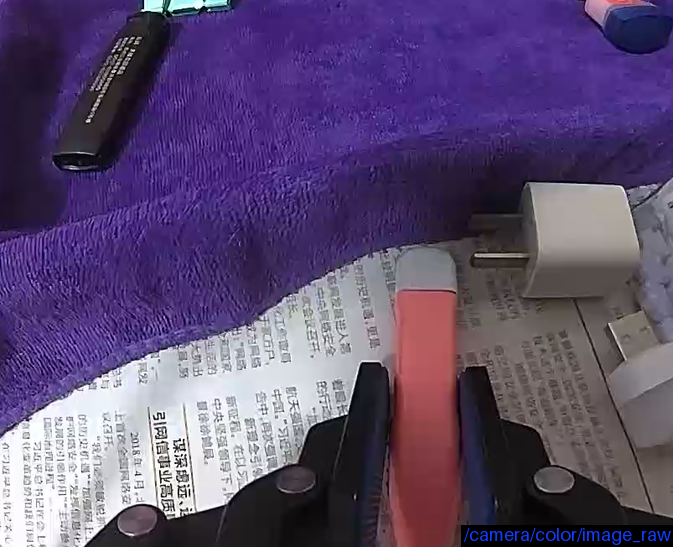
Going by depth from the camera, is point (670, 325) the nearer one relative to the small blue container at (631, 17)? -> Yes.
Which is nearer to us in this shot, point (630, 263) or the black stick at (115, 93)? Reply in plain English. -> Pretty sure it's point (630, 263).
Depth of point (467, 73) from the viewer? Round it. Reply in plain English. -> 7 inches or so.
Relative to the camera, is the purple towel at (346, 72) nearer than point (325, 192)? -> No.
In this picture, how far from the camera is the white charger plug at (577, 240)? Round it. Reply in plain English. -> The white charger plug at (577, 240) sits about 5 inches away.
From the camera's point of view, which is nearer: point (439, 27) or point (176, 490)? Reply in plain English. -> Point (176, 490) is nearer.
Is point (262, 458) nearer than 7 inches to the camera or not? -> Yes.
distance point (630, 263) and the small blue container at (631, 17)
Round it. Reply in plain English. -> Approximately 5 inches.
